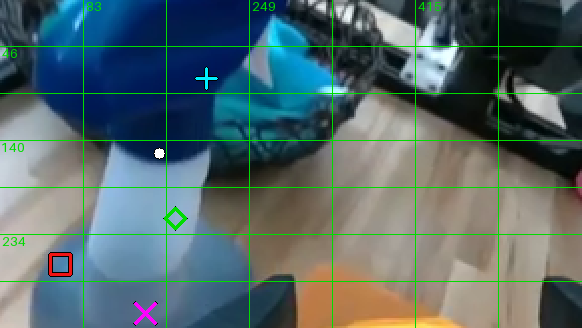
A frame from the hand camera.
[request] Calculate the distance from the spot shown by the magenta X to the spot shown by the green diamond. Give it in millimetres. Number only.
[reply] 50
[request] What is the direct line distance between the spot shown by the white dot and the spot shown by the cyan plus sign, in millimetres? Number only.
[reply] 32
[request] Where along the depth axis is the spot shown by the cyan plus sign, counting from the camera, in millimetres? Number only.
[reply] 177
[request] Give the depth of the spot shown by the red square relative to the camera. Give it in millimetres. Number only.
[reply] 257
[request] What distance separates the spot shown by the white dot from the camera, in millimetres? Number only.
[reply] 190
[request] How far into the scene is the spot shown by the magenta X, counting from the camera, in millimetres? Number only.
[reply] 231
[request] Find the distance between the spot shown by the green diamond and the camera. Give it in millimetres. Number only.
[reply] 208
